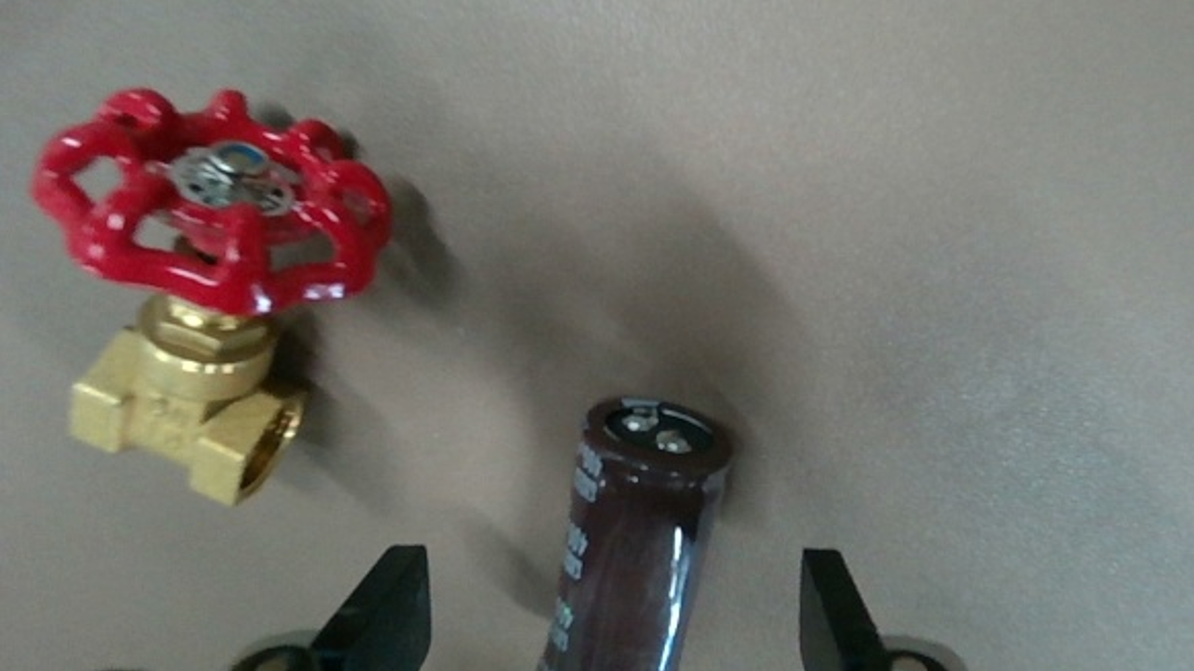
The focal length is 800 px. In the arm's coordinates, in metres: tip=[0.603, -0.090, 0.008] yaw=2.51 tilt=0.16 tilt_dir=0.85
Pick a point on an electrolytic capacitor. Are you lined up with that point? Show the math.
Electrolytic capacitor: pixel (637, 573)
Spot straight below the gripper: (613, 605)
Error right in the picture ≈ 0.006 m
Error up in the picture ≈ 0.014 m
Picture right, in the arm's axes = (cos(yaw), sin(yaw)) = (cos(2.51), sin(2.51)) = (-0.807, 0.590)
Picture up, in the arm's axes = (-sin(yaw), cos(yaw)) = (-0.590, -0.807)
Move = error right × picture right + error up × picture up = 0.006 × (-0.807, 0.590) + 0.014 × (-0.590, -0.807) = (-0.013, -0.008) m
Goal = tip + move = (0.603, -0.090) + (-0.013, -0.008) = (0.590, -0.098) m
Distance to move = √((-0.013)² + (-0.008)²) = 0.015 m
Lined up (within 0.02 m)? 0.015 < 0.02, so yes
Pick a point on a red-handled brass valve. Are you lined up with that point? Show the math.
Red-handled brass valve: pixel (208, 275)
Spot straight below the gripper: (613, 605)
Error right in the picture ≈ -0.055 m
Error up in the picture ≈ 0.076 m
Picture right, in the arm's axes = (cos(yaw), sin(yaw)) = (cos(2.51), sin(2.51)) = (-0.807, 0.590)
Picture up, in the arm's axes = (-sin(yaw), cos(yaw)) = (-0.590, -0.807)
Move = error right × picture right + error up × picture up = -0.055 × (-0.807, 0.590) + 0.076 × (-0.590, -0.807) = (0.000, -0.094) m
Goal = tip + move = (0.603, -0.090) + (0.000, -0.094) = (0.603, -0.184) m
Distance to move = √(0.000² + (-0.094)²) = 0.094 m
Lined up (within 0.02 m)? 0.094 ≥ 0.02, so no
